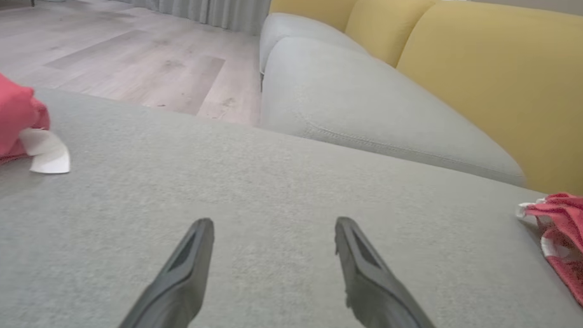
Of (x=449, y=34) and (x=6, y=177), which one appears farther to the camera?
(x=449, y=34)

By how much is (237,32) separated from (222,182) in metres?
3.44

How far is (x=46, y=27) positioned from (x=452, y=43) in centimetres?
220.9

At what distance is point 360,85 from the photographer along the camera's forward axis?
841 mm

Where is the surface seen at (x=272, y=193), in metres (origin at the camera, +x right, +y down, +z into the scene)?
(-0.016, 0.026, 0.268)

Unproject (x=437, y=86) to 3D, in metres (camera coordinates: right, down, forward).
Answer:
(0.543, -0.284, 1.224)

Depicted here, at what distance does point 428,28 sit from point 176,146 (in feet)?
4.67

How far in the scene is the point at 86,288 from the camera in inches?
5.96

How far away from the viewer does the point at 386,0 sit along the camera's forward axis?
6.386ft

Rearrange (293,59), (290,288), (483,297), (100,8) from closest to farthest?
(290,288) < (483,297) < (293,59) < (100,8)

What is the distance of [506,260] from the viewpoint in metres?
0.27

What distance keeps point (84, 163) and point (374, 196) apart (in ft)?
0.85

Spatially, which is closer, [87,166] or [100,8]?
[87,166]

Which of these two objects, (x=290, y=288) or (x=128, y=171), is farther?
(x=128, y=171)

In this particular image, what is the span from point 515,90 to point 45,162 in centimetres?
102.5

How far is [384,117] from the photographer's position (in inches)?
26.70

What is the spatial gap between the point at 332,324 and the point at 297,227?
80mm

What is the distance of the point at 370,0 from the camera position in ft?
7.34

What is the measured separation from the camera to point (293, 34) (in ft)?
5.23

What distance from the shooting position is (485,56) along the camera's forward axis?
1017 millimetres

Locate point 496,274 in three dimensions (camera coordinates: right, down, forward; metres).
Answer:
(0.166, 0.090, 0.248)

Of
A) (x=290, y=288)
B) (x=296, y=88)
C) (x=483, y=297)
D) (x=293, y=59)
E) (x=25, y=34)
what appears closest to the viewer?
(x=290, y=288)

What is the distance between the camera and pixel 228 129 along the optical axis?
0.38m
